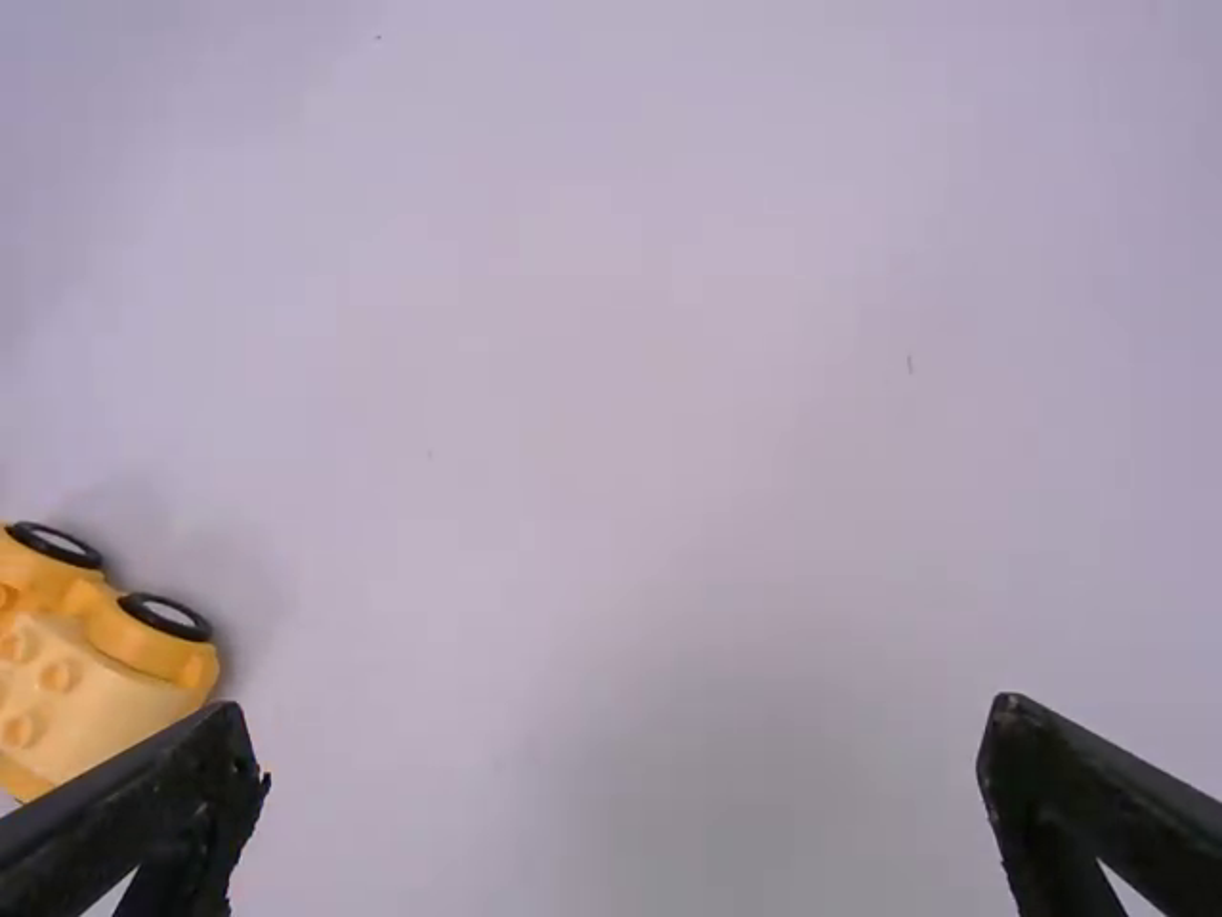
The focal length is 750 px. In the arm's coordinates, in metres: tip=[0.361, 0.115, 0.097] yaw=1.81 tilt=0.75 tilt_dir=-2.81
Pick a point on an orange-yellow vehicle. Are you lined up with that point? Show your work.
Orange-yellow vehicle: pixel (104, 663)
Going straight down, the gripper lands at: (661, 714)
Offset right in the image ~ -0.153 m
Offset up in the image ~ 0.015 m
Image right, in the arm's axes = (cos(yaw), sin(yaw)) = (cos(1.81), sin(1.81)) = (-0.237, 0.972)
Image up, in the arm's axes = (-sin(yaw), cos(yaw)) = (-0.972, -0.237)
Move = offset right * image right + offset up * image up = -0.153 * (-0.237, 0.972) + 0.015 * (-0.972, -0.237) = (0.022, -0.152) m
New position = tip + move = (0.361, 0.115) + (0.022, -0.152) = (0.383, -0.037) m
Length of the move = sqrt(0.022**2 + (-0.152)**2) = 0.154 m
Lined up (within 0.02 m)? 0.154 >= 0.02, so no
